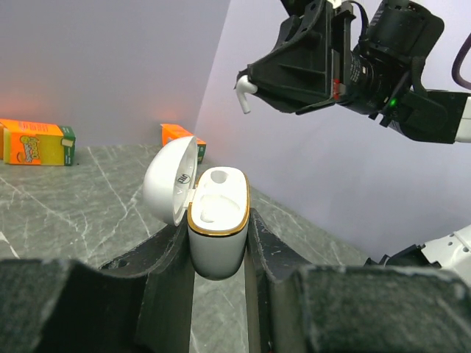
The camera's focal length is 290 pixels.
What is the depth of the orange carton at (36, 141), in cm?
63.0
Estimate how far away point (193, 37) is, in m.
0.842
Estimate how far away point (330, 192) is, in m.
0.778
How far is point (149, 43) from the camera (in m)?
0.754
